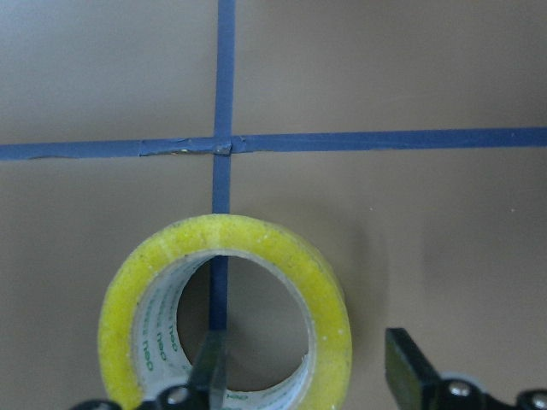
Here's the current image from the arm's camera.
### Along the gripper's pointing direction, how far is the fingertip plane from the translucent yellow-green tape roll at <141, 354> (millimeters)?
approximately 15 millimeters

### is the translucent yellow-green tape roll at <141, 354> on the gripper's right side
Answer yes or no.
no

